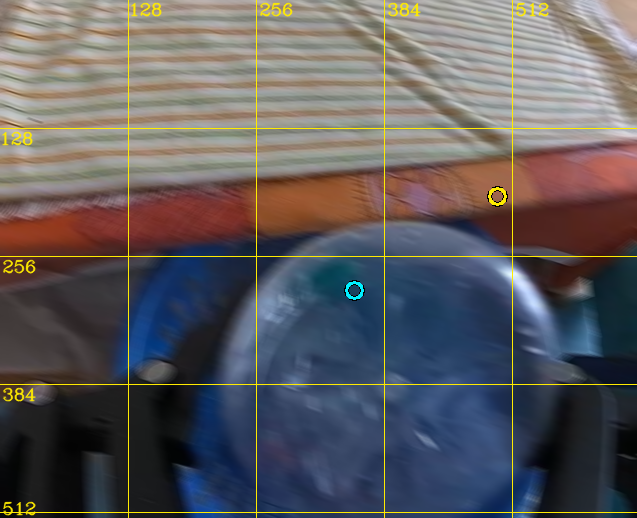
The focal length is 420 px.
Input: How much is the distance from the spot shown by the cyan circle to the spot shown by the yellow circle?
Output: approx. 149 mm
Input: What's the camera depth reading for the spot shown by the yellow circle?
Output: approx. 211 mm
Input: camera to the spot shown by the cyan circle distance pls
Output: approx. 98 mm
